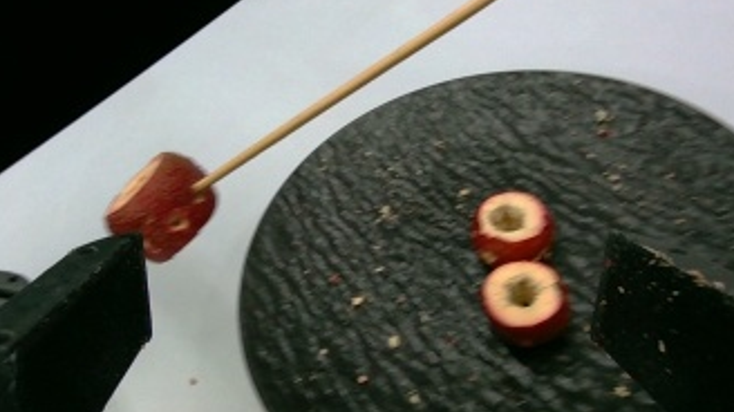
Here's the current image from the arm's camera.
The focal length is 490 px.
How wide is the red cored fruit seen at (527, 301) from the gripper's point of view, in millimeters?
27 millimeters

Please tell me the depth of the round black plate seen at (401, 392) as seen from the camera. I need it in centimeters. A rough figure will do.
17 centimeters

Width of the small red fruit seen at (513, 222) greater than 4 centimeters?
Nope

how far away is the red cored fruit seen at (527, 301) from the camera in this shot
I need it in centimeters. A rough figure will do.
17 centimeters

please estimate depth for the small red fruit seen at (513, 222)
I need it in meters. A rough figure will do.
0.19 meters

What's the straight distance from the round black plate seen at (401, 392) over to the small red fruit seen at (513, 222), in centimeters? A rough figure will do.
8 centimeters

